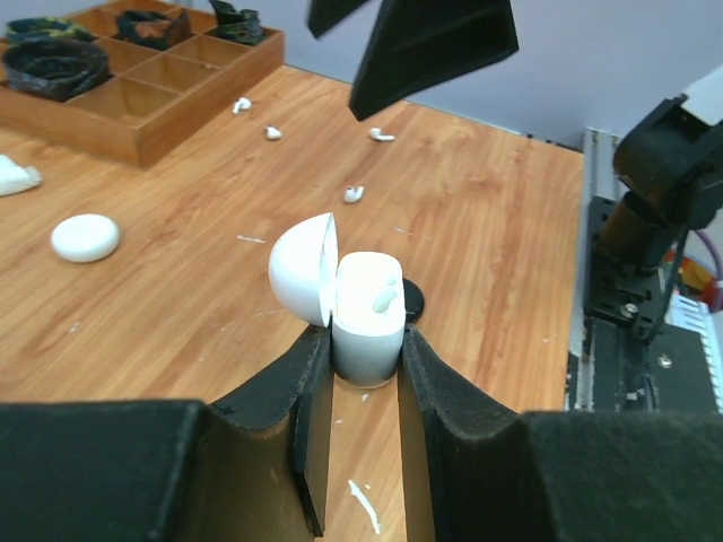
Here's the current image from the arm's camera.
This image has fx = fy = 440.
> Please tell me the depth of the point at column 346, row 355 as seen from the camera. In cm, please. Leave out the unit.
12.0
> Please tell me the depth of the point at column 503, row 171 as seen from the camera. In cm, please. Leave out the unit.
55.4
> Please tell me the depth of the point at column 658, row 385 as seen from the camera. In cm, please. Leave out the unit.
34.5
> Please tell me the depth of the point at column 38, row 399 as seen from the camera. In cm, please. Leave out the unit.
28.0
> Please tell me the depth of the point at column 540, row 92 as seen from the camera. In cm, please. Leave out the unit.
67.5
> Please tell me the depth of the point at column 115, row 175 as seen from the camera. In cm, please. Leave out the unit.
44.8
